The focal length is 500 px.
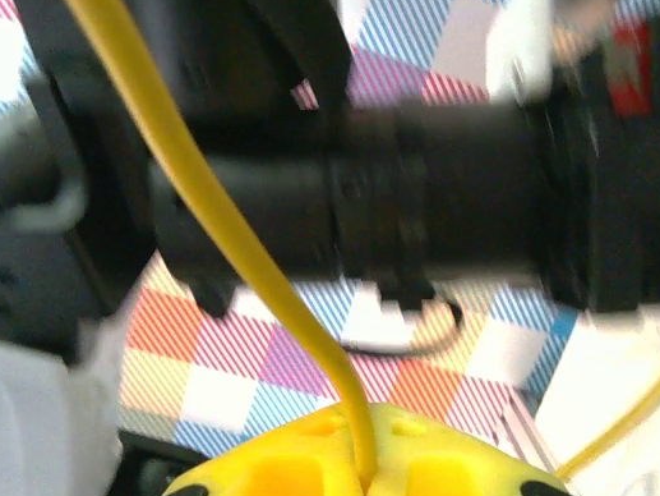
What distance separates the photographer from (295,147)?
0.418 feet

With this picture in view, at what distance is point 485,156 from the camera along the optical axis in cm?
12.5

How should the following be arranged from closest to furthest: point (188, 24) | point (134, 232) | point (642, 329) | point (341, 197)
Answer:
point (188, 24) → point (341, 197) → point (134, 232) → point (642, 329)

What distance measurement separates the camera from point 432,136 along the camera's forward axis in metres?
0.127

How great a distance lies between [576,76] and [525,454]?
59.7 cm

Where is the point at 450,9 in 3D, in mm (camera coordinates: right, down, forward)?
(132, -262, 540)

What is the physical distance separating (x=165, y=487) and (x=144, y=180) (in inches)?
10.01

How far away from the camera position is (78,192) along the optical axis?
129mm

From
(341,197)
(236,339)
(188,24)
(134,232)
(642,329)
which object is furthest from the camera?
(236,339)

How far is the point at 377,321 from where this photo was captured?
644mm

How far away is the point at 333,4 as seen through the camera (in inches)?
4.53

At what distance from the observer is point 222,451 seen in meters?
0.703

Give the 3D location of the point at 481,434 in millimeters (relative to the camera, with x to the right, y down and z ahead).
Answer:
(212, 259, 691)

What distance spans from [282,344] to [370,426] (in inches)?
23.57

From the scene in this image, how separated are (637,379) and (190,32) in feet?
1.630

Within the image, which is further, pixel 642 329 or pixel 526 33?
pixel 642 329

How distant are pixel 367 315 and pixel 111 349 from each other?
480 millimetres

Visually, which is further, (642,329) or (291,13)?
(642,329)

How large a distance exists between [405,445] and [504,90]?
0.345 ft

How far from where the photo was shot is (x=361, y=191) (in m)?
0.126

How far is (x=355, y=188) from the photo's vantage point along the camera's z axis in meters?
0.126

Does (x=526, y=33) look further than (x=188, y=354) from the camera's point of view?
No

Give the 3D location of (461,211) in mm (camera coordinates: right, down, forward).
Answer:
(34, -9, 126)
